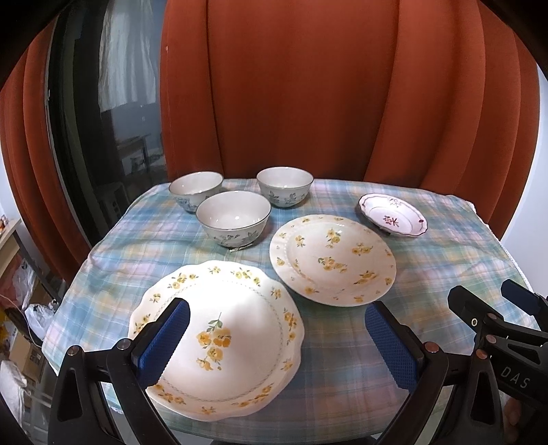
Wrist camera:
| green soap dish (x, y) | Not in view. |
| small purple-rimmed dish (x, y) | (392, 219) |
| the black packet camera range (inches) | No black packet visible. |
